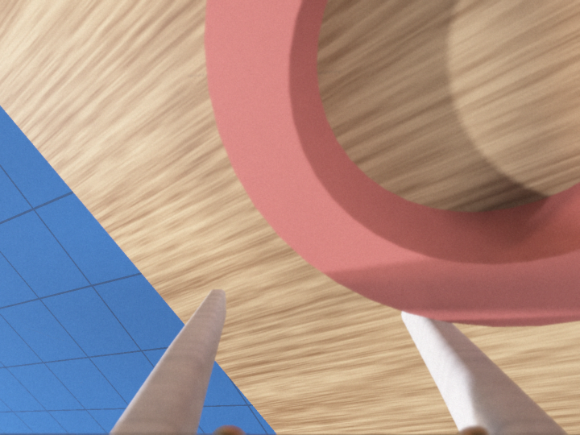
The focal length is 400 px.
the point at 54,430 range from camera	27.4 cm
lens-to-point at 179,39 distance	10.9 cm
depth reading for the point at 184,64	11.2 cm
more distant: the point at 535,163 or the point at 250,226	The point at 250,226
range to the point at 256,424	19.5 cm
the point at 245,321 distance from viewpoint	15.9 cm
